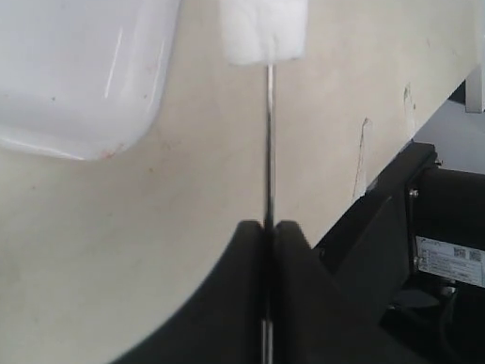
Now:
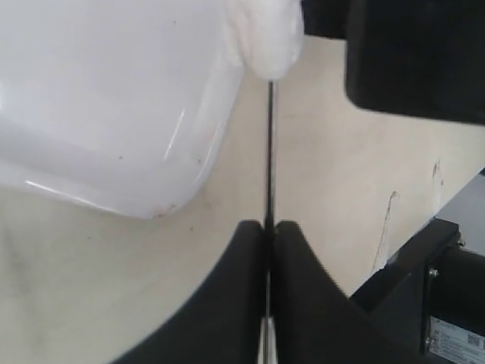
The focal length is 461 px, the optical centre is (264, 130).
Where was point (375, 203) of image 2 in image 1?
[348, 131]
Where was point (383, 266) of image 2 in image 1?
[363, 193]
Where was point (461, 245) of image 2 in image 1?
[439, 165]
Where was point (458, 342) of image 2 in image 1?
[445, 257]
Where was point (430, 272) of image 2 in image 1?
[411, 193]
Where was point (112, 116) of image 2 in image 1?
[33, 52]
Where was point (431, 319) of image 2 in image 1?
[417, 238]
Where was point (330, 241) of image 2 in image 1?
[305, 172]
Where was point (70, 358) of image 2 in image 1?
[33, 314]
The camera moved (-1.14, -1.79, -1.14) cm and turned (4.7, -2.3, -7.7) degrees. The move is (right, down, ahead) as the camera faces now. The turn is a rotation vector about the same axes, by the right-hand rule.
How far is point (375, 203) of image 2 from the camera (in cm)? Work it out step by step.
In image 1: (348, 131)
Lens distortion: small
With the camera's turn undone = (348, 131) rotated by (-4.7, 2.3, 7.7) degrees = (364, 182)
Parallax in y = 182 - 203 = -21 px
Pixels from centre = 182 - 130 = 52 px
Depth = (focal length * move down - pixels from centre * move ahead) / parallax = (461 * (-1.79) - 52 * (-1.14)) / (-21) = (-825.19 - (-59.28)) / (-21) = -765.91 / (-21) = 36.5 cm
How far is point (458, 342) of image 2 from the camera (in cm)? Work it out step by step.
In image 1: (445, 257)
Lens distortion: small
With the camera's turn undone = (445, 257) rotated by (-4.7, 2.3, 7.7) degrees = (450, 327)
Parallax in y = 327 - 342 = -15 px
Pixels from centre = 327 - 130 = 197 px
Depth = (focal length * move down - pixels from centre * move ahead) / parallax = (461 * (-1.79) - 197 * (-1.14)) / (-15) = (-825.19 - (-224.58)) / (-15) = -600.61 / (-15) = 40.0 cm
